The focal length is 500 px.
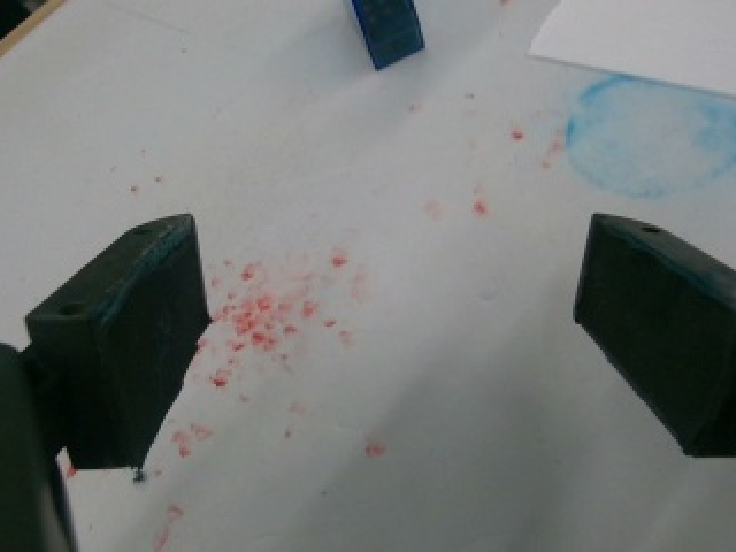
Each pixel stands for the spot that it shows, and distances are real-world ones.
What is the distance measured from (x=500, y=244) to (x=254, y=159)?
104 millimetres

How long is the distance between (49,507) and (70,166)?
0.232 meters

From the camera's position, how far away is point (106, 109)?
0.830 feet

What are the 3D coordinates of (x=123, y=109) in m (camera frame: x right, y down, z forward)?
(-0.122, -0.083, 0.247)

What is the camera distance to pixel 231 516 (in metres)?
0.126

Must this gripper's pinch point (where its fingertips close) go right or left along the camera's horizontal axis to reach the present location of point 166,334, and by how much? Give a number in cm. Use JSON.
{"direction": "left", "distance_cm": 3.9}

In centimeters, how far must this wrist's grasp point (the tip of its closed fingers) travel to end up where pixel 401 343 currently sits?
3.6

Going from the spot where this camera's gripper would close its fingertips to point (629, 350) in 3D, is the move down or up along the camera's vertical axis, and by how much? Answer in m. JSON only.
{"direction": "down", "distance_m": 0.018}

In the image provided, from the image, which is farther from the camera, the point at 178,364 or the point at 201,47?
the point at 201,47

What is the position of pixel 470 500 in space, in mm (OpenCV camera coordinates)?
(23, 50, 111)

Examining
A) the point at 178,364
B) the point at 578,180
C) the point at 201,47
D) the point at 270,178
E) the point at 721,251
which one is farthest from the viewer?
the point at 201,47

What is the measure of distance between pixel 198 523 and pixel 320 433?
3.9 centimetres

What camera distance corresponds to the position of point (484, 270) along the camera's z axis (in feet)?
0.452

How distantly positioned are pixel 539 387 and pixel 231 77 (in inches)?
7.58

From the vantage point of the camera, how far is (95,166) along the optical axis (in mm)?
229

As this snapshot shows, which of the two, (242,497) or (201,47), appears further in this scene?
(201,47)

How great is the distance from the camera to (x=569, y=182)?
143 mm

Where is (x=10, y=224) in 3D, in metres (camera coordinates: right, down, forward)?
(-0.165, -0.024, 0.228)

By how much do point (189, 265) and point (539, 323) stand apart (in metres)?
0.084

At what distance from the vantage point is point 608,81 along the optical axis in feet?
0.513

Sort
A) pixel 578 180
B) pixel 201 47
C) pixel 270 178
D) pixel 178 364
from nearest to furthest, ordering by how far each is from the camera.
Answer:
pixel 178 364
pixel 578 180
pixel 270 178
pixel 201 47

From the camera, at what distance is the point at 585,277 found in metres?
0.103

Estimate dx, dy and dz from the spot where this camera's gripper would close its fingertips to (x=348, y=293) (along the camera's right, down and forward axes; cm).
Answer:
(-1.0, 1.0, 4.1)

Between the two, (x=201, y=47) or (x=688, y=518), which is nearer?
(x=688, y=518)

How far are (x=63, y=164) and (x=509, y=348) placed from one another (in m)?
0.227

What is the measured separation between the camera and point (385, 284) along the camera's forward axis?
0.146 metres

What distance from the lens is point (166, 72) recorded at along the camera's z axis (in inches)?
9.90
